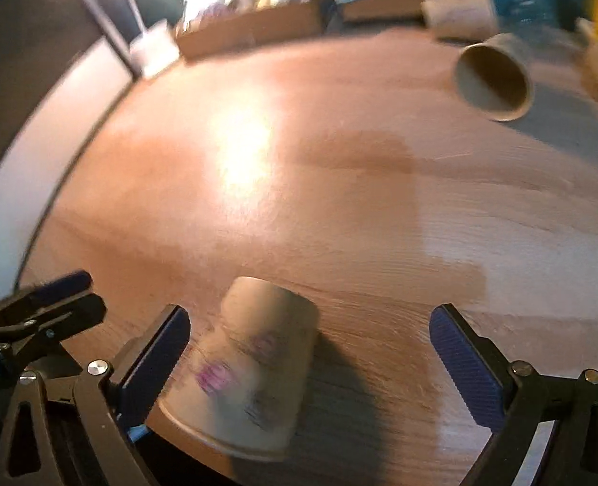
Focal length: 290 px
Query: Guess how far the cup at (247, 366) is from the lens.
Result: approximately 4.9 inches
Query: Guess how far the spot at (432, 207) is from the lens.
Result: approximately 7.5 inches
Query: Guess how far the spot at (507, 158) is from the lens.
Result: approximately 7.3 inches
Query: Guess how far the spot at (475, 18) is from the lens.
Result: approximately 8.2 inches
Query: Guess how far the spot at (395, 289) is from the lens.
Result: approximately 7.0 inches
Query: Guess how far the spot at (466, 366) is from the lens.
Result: approximately 3.1 inches
